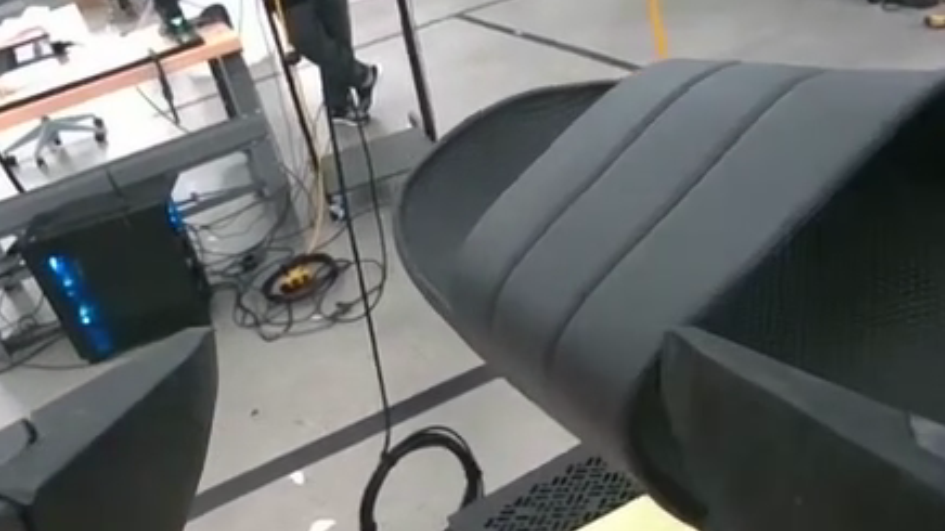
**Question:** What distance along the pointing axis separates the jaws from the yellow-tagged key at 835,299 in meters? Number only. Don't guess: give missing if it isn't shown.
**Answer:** missing

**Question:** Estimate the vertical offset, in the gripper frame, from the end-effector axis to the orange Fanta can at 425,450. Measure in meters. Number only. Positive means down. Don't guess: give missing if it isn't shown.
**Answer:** missing

**Question:** At which pixel can you see a slide, and how far away, in meters? Don't guess: give missing if it isn't shown.
**Answer:** 703,217, 0.124 meters

